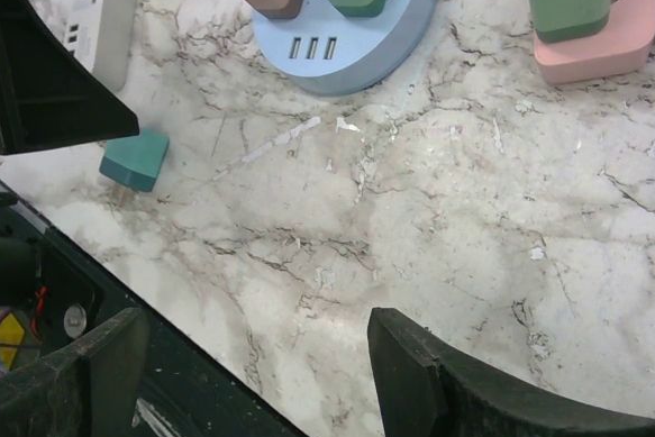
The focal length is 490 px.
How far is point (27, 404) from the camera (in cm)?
7.8
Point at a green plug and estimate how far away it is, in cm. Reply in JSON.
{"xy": [570, 8], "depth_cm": 18.4}
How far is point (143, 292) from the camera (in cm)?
37.9
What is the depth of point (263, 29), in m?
0.297
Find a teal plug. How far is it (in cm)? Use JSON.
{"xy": [133, 158], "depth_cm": 35.9}
